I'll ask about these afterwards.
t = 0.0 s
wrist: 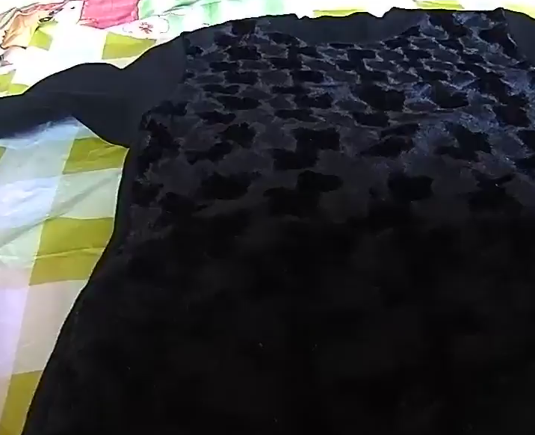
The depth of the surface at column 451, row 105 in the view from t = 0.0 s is 38 cm.
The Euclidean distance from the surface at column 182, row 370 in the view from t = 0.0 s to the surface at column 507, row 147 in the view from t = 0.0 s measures 24 cm.
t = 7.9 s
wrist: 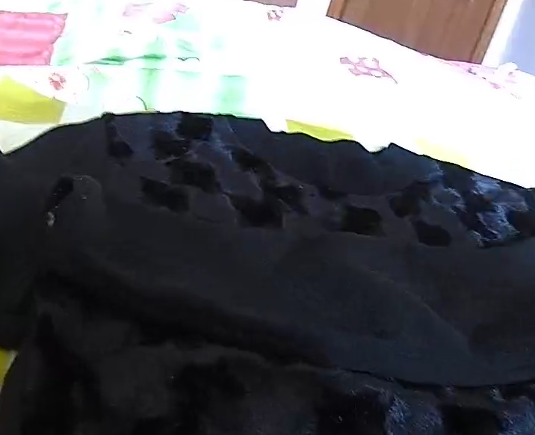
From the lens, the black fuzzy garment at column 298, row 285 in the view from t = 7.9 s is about 23 cm away.
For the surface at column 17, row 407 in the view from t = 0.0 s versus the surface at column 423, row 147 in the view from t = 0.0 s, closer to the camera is the surface at column 17, row 407 in the view from t = 0.0 s.
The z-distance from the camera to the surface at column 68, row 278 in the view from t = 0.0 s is 27 cm.
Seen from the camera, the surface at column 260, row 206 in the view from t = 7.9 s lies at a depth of 30 cm.
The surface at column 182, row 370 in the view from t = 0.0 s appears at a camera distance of 20 cm.
